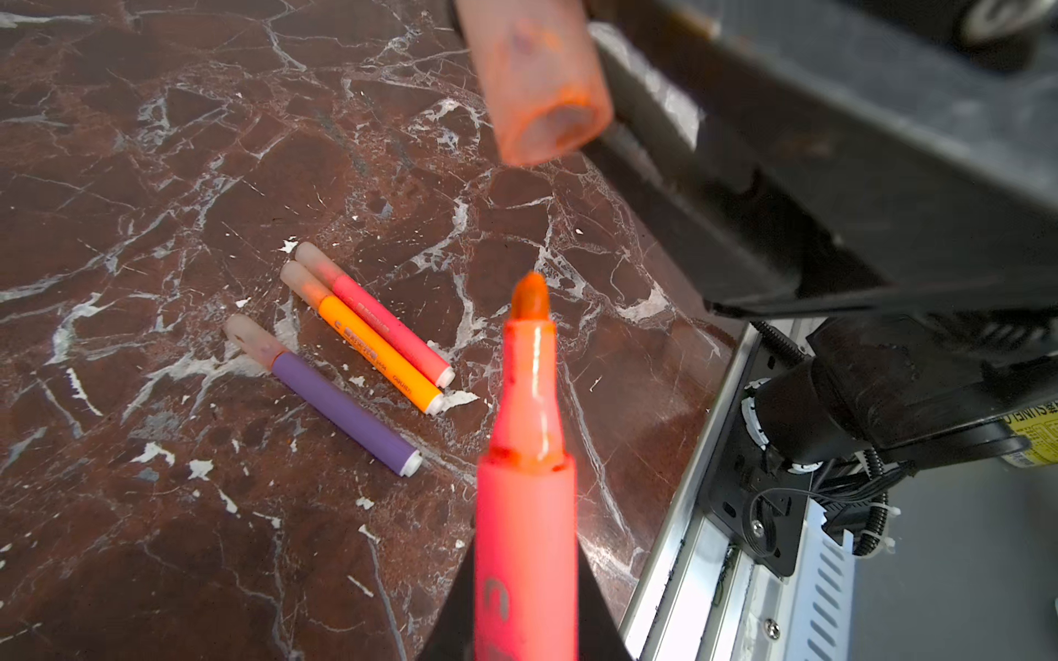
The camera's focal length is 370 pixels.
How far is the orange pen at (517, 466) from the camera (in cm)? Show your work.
Real size ≈ 1.3 cm
Opposite edges: (478, 466), (575, 466)
Apparent size = 575 - 478 = 97 px
Distance from the camera = focal length · real size / apparent size = 370 · 1.3 / 97 = 5.0 cm
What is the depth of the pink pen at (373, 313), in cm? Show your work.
Real size ≈ 13.5 cm
Opposite edges: (297, 246), (450, 382)
Apparent size = √((450 - 297)² + (382 - 246)²) = 205 px
Distance from the camera = focal length · real size / apparent size = 370 · 13.5 / 205 = 24.4 cm
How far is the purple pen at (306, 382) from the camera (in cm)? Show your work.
Real size ≈ 13.5 cm
Opposite edges: (228, 320), (416, 469)
Apparent size = √((416 - 228)² + (469 - 320)²) = 240 px
Distance from the camera = focal length · real size / apparent size = 370 · 13.5 / 240 = 20.8 cm
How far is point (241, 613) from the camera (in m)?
0.167
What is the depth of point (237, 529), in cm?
18.1
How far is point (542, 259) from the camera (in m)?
0.329
